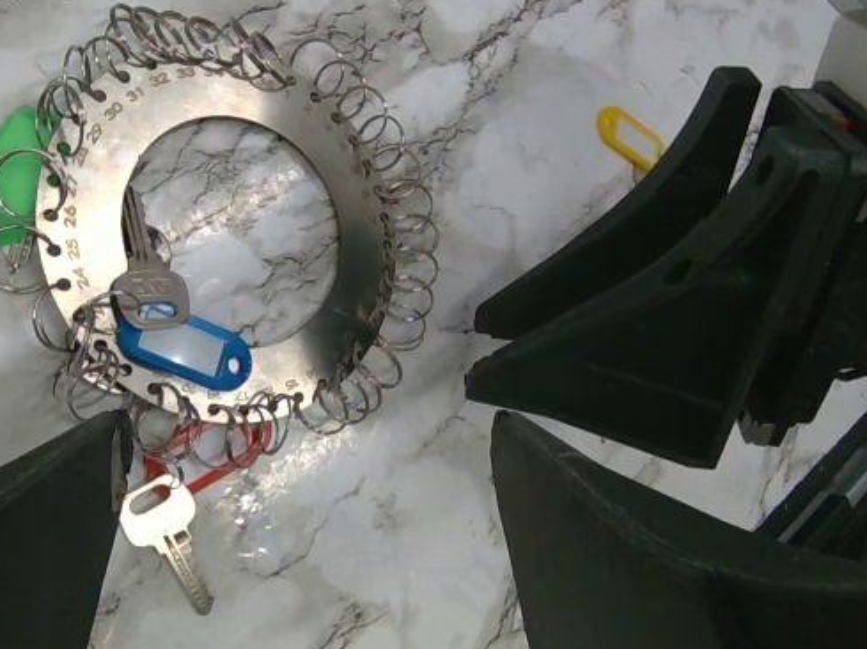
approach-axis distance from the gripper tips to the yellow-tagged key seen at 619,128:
9.4in
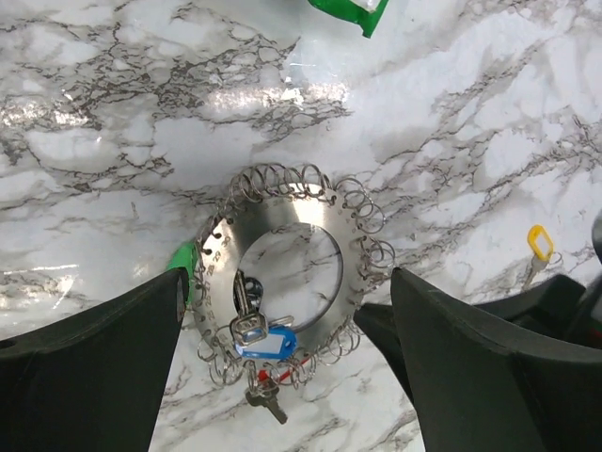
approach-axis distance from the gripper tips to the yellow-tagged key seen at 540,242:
6.1in
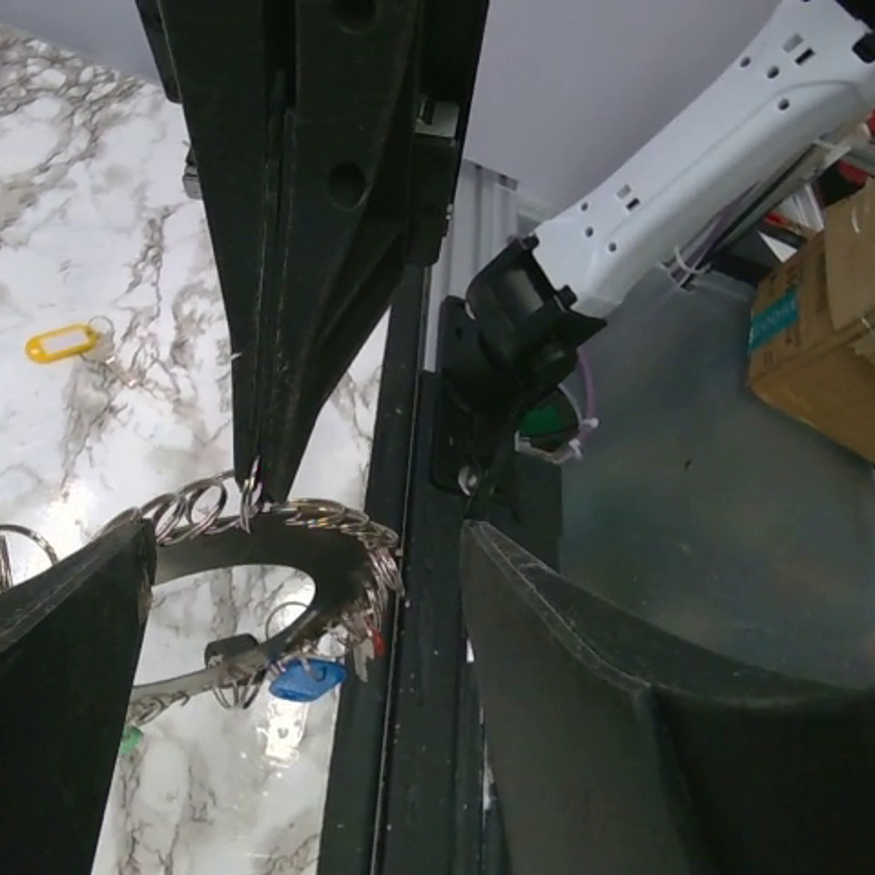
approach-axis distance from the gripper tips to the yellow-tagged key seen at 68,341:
11.6in
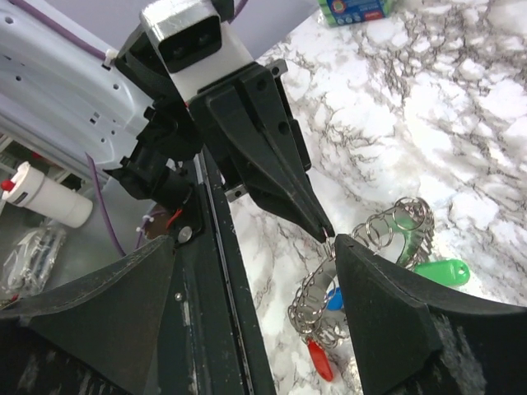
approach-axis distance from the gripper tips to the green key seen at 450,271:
2.0in
